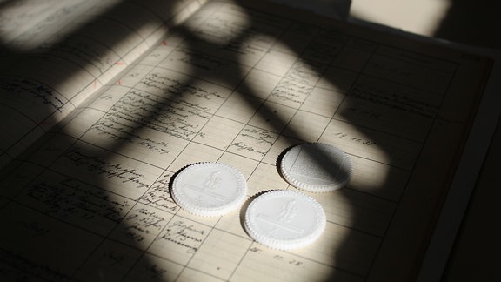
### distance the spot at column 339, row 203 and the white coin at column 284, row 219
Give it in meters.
About 0.035 m apart.

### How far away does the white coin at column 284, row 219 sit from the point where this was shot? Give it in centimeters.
I'd estimate 43.6 cm.

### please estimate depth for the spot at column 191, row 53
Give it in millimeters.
568 mm from the camera.

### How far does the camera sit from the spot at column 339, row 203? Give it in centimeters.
Around 45.4 cm.

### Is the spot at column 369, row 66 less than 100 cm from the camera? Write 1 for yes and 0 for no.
1

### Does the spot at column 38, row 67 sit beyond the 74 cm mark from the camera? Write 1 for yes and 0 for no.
0

